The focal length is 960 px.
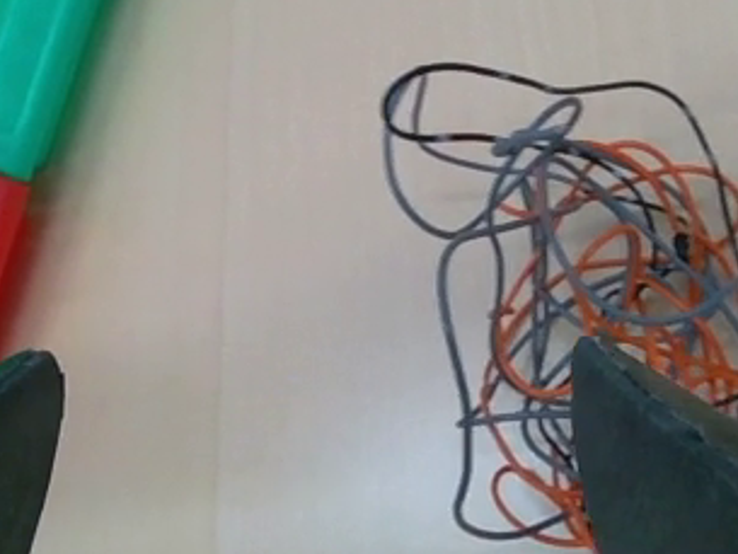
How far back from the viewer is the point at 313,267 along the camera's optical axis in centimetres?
31.4

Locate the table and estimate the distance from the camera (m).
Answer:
[296,22], 0.341 m

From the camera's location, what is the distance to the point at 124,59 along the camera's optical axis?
0.384 metres

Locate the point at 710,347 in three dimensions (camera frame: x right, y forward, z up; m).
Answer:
(0.084, 0.239, -0.017)

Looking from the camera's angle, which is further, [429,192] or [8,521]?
[429,192]

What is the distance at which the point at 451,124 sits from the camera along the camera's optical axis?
0.980 feet

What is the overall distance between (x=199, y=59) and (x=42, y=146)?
7.0 centimetres

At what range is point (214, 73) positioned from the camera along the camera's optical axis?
35.7cm

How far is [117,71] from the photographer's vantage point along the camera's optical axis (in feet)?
1.265

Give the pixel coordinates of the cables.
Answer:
(632, 267)

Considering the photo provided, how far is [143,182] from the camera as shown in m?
0.363

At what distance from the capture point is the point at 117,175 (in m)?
0.372

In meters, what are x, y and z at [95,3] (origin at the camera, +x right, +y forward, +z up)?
(-0.112, 0.385, 0.112)

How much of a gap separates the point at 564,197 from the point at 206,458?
0.475 feet

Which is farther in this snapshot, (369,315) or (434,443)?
(369,315)

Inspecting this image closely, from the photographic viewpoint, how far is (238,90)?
34.9 centimetres

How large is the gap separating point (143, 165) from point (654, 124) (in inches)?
7.61

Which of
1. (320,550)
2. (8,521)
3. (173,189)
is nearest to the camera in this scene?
(8,521)
